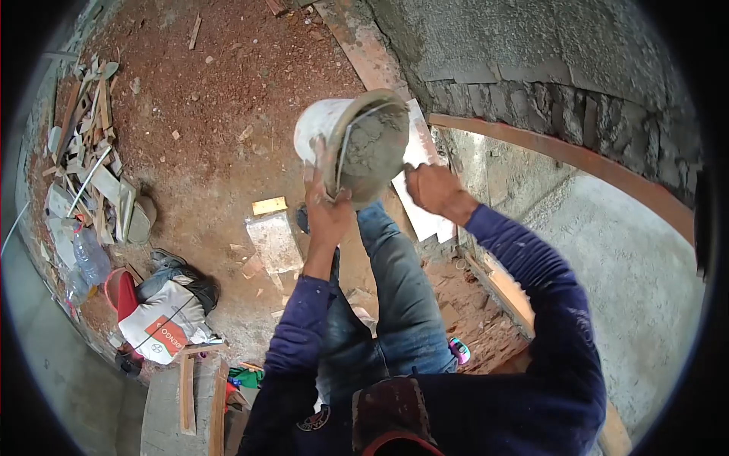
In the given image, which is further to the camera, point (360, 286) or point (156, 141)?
point (360, 286)

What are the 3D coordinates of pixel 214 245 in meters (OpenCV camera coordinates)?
(-0.754, 0.118, 1.074)

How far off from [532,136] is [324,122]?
17.66 inches

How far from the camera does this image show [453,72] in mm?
532

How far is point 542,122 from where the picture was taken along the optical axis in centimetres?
34.3

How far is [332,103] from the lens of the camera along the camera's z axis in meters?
0.39

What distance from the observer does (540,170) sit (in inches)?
49.50

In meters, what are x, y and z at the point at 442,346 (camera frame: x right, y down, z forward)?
(0.201, 0.286, 0.464)

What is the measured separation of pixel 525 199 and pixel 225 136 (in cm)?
178.3

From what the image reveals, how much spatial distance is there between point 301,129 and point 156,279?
1.16 metres

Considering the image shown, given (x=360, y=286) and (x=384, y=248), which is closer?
(x=384, y=248)

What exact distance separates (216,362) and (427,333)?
1.85 m

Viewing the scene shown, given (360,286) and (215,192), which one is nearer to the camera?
(215,192)

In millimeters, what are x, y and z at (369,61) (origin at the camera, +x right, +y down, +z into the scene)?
(54, -641, 762)

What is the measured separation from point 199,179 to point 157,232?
46.8 cm

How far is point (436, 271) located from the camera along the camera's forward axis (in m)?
1.44

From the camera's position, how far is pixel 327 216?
13.76 inches

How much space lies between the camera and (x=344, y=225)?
36.7cm

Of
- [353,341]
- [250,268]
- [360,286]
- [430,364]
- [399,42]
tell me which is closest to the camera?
[430,364]

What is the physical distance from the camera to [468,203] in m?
0.36

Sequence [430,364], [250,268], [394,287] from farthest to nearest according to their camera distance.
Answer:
[250,268] > [394,287] > [430,364]

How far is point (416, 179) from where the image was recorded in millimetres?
408

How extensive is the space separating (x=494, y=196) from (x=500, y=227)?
3.655 ft
